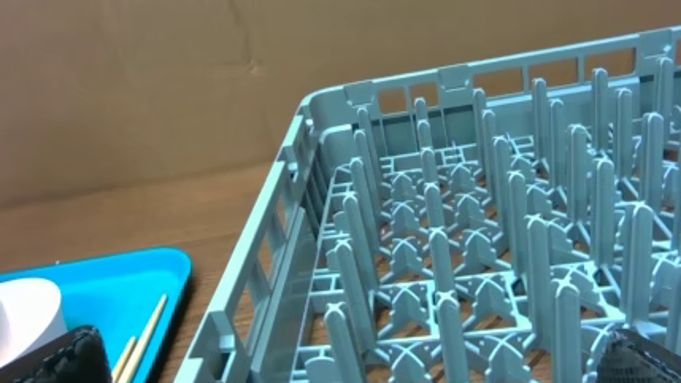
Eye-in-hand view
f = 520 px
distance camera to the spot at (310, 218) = 0.434 meters
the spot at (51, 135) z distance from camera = 0.649 meters
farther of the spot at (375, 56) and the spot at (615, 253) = The spot at (375, 56)
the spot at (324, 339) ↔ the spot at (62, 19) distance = 0.474 meters
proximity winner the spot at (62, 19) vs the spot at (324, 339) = The spot at (324, 339)
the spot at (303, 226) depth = 0.402 meters
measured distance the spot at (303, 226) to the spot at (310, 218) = 0.033 meters
